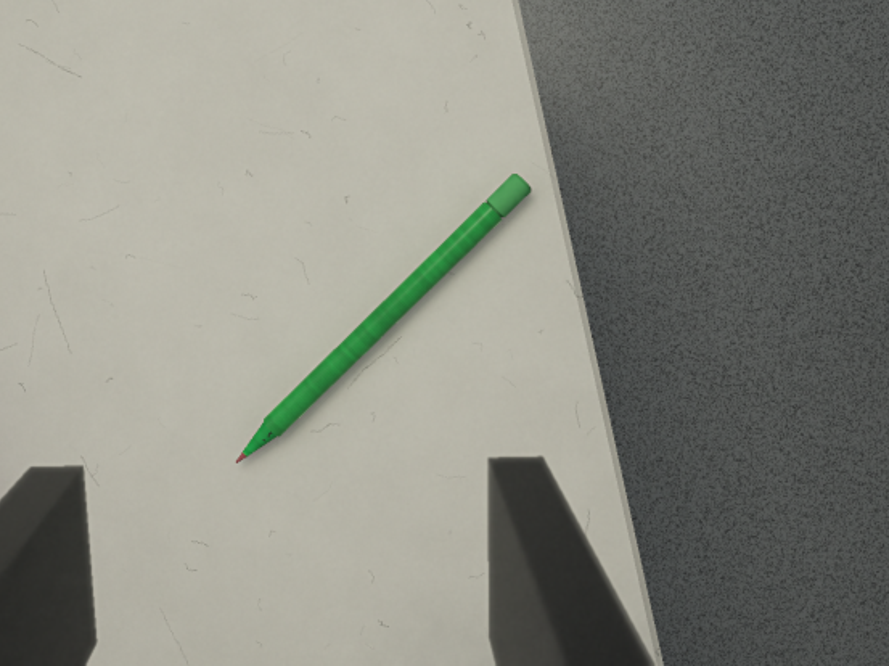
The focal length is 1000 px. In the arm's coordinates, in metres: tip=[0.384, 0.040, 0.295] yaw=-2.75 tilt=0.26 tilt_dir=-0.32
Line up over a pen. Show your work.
Pen: pixel (389, 311)
Spot straight below the gripper: (455, 379)
Gap right in the picture ~ -0.021 m
Gap up in the picture ~ 0.023 m
Picture right, in the arm's axes = (cos(yaw), sin(yaw)) = (cos(-2.75), sin(-2.75)) = (-0.924, -0.382)
Picture up, in the arm's axes = (-sin(yaw), cos(yaw)) = (0.382, -0.924)
Move = gap right * picture right + gap up * picture up = -0.021 * (-0.924, -0.382) + 0.023 * (0.382, -0.924) = (0.028, -0.013) m
Goal = tip + move = (0.384, 0.040) + (0.028, -0.013) = (0.412, 0.027) m
Distance to move = sqrt(0.028**2 + (-0.013)**2) = 0.031 m
Lined up to begin with (within 0.02 m)? 0.031 >= 0.02, so no
